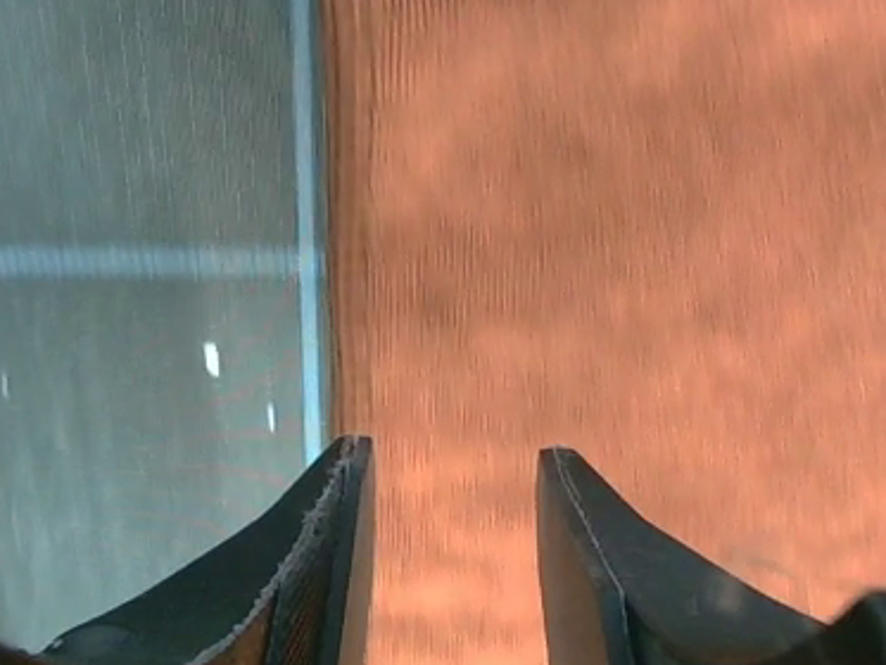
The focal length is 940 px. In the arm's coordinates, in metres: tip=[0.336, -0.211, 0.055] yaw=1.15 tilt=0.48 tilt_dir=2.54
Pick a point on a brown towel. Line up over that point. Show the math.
Brown towel: pixel (801, 200)
Going straight down, the gripper lands at: (436, 364)
Error right in the image ≈ 0.069 m
Error up in the image ≈ 0.033 m
Image right, in the arm's axes = (cos(yaw), sin(yaw)) = (cos(1.15), sin(1.15)) = (0.408, 0.913)
Image up, in the arm's axes = (-sin(yaw), cos(yaw)) = (-0.913, 0.408)
Move = error right · image right + error up · image up = 0.069 · (0.408, 0.913) + 0.033 · (-0.913, 0.408) = (-0.002, 0.076) m
Goal = tip + move = (0.336, -0.211) + (-0.002, 0.076) = (0.334, -0.135) m
Length of the move = √((-0.002)² + 0.076²) = 0.076 m
Lined up before moving (within 0.02 m)? 0.076 ≥ 0.02, so no
